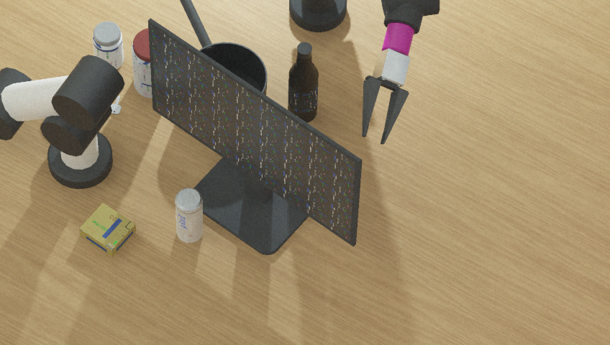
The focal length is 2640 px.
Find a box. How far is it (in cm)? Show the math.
Position in the image: (107, 229)
Edges: (89, 217), (125, 242)
Size in pixels = sqrt((125 - 89)^2 + (242 - 217)^2) = 44 px
True size ≈ 9.0 cm
Distance from the camera = focal length * true size / size in pixels = 2640 * 9.0 / 44 = 540.0 cm
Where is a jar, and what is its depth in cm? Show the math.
Position in the image: (108, 43)
Edges: (94, 46), (122, 44)
Size in pixels = sqrt((122 - 94)^2 + (46 - 44)^2) = 28 px
True size ≈ 5.9 cm
Distance from the camera = focal length * true size / size in pixels = 2640 * 5.9 / 28 = 556.3 cm
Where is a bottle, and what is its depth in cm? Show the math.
Position in the image: (303, 85)
Edges: (288, 81), (317, 82)
Size in pixels = sqrt((317 - 288)^2 + (82 - 81)^2) = 29 px
True size ≈ 5.8 cm
Distance from the camera = focal length * true size / size in pixels = 2640 * 5.8 / 29 = 528.0 cm
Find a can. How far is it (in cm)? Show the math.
Position in the image: (189, 215)
Edges: (175, 215), (202, 214)
Size in pixels = sqrt((202 - 175)^2 + (215 - 214)^2) = 27 px
True size ≈ 5.2 cm
Distance from the camera = focal length * true size / size in pixels = 2640 * 5.2 / 27 = 508.4 cm
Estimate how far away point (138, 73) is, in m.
5.36
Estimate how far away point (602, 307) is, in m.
5.19
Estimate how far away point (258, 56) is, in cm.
537.0
